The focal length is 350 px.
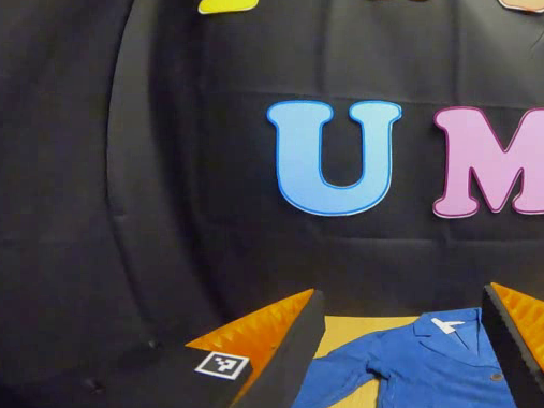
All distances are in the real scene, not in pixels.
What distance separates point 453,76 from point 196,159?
769 millimetres

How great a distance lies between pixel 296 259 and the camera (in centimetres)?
95.2

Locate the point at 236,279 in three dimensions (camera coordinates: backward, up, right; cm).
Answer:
(-102.7, -25.9, -11.9)

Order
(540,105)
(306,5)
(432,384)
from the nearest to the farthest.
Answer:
(432,384), (540,105), (306,5)

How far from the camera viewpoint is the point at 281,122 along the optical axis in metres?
0.896

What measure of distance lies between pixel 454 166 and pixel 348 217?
321mm

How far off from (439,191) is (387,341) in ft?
1.517

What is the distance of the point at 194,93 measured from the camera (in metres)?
0.961

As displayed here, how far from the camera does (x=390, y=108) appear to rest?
2.656 feet

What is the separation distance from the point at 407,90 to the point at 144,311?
1.012 meters

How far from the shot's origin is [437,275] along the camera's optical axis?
856mm

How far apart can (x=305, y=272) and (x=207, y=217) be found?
0.330m

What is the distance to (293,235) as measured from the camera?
0.942m

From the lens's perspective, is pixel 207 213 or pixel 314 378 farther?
pixel 207 213

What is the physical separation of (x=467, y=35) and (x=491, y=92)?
7.82 inches

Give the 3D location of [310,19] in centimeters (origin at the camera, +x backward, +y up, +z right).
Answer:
(-84.6, 58.6, 7.5)

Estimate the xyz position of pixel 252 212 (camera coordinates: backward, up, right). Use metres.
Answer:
(-0.965, -0.026, -0.055)

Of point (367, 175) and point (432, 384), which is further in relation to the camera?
point (367, 175)

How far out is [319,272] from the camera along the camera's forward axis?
0.942m

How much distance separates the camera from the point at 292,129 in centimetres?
89.0

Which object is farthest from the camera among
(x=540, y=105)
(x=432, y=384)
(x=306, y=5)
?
(x=306, y=5)

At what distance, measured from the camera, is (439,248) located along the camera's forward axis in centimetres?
84.0

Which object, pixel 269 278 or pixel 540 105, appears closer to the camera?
pixel 540 105
